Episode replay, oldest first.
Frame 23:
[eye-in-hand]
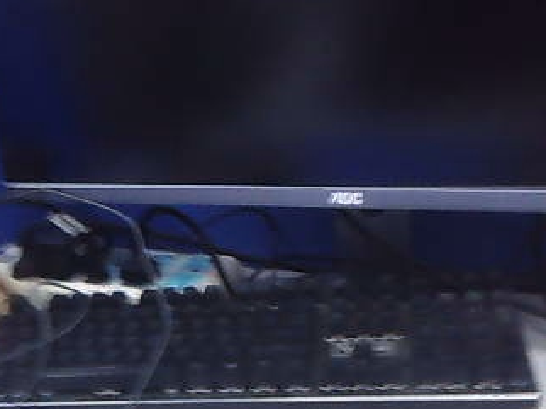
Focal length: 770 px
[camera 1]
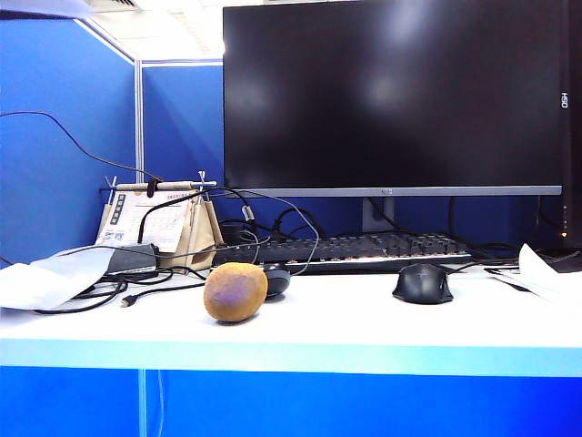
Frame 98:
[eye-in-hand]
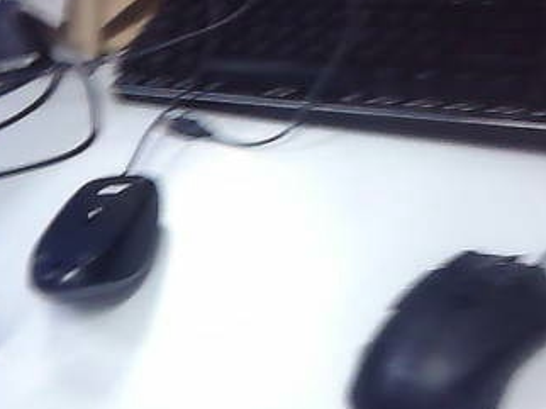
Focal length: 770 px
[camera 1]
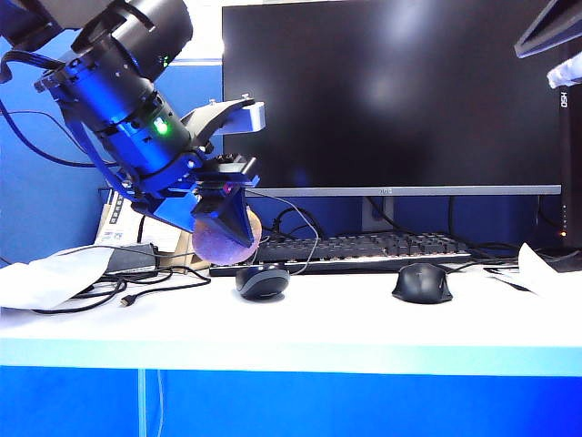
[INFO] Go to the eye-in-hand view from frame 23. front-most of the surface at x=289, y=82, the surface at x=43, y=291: the surface at x=289, y=82
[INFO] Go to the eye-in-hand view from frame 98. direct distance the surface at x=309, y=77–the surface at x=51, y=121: 200 millimeters
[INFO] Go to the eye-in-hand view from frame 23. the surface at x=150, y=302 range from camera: 637 millimeters
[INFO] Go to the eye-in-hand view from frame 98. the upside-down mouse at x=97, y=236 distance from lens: 409 millimeters
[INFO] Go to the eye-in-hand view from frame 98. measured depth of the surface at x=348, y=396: 363 millimeters
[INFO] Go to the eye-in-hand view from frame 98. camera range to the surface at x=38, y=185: 514 millimeters
